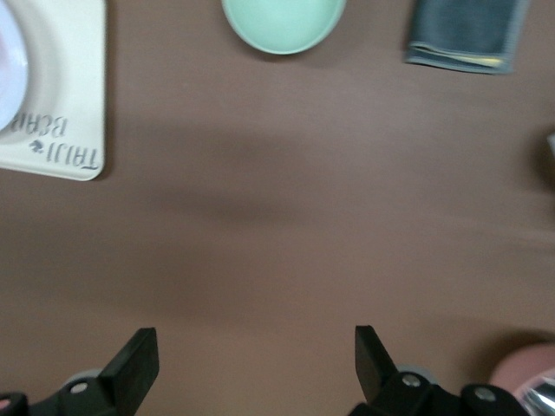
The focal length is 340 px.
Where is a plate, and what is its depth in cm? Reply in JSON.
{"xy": [276, 26], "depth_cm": 40.8}
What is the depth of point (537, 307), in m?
0.480
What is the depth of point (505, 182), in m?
0.442
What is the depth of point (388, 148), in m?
0.446
